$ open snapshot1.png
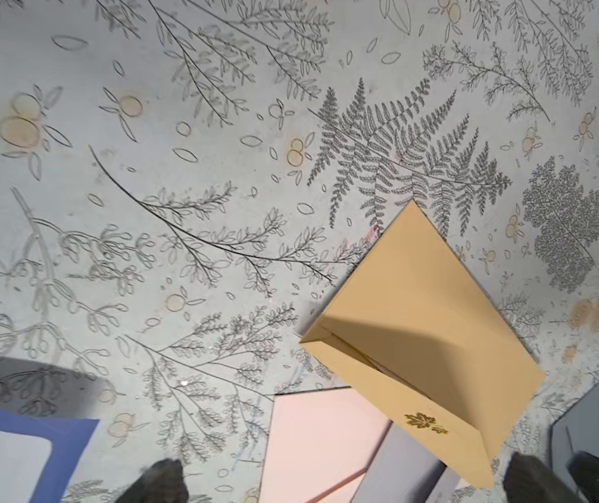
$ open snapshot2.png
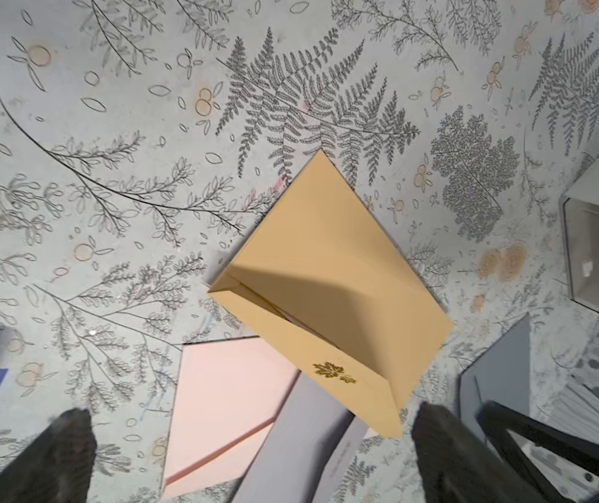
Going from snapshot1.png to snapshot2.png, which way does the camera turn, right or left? right
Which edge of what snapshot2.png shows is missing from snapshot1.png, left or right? right
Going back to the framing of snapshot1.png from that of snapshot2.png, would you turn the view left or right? left
